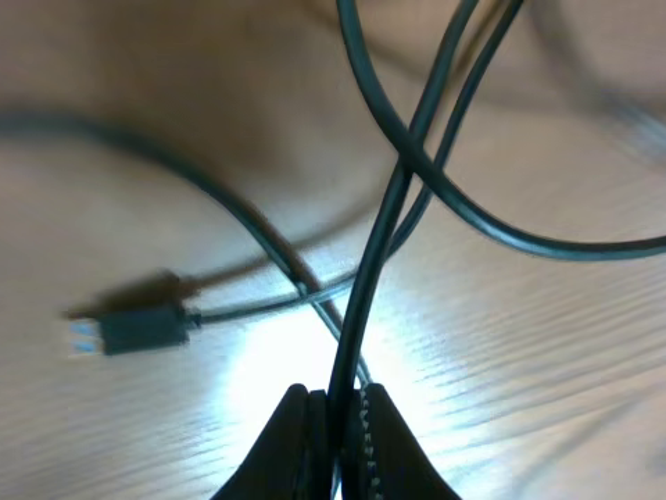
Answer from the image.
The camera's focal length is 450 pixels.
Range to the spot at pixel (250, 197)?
151 mm
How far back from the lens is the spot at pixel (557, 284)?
183 mm
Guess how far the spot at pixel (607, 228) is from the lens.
181 mm
